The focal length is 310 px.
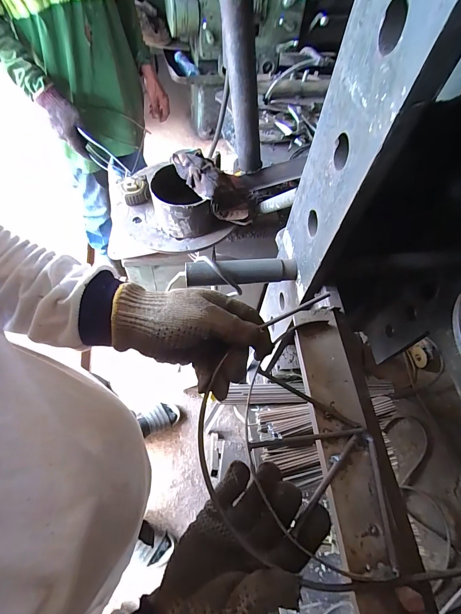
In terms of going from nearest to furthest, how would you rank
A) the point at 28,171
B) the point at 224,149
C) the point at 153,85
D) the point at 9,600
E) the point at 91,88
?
the point at 9,600 → the point at 91,88 → the point at 153,85 → the point at 28,171 → the point at 224,149

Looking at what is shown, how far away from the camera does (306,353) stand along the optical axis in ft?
1.132

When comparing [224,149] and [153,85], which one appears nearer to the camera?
[153,85]

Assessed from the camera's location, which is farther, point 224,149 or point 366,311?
point 224,149

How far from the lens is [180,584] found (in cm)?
27.9

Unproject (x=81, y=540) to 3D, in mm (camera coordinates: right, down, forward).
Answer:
(-111, 173, 233)

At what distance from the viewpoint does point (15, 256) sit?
0.298m

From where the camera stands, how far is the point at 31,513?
0.212 m

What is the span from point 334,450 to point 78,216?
130.7 centimetres

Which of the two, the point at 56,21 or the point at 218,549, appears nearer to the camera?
the point at 218,549

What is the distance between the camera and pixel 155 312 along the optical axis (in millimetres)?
280

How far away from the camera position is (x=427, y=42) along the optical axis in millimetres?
180

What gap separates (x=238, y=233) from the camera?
2.251ft

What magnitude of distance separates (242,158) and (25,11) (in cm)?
55.6

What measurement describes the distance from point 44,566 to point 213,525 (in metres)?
0.139

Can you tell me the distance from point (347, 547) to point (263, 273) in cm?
30.9

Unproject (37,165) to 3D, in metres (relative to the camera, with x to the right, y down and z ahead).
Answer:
(-0.671, -0.491, 1.070)

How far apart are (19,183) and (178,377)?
3.118ft

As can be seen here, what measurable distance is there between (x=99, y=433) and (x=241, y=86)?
57.4 cm

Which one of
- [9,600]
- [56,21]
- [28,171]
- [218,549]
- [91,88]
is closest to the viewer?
[9,600]

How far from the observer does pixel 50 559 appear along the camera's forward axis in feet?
0.700

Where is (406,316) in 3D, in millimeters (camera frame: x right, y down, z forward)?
(383, 21, 679)

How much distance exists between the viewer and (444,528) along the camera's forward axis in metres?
1.066
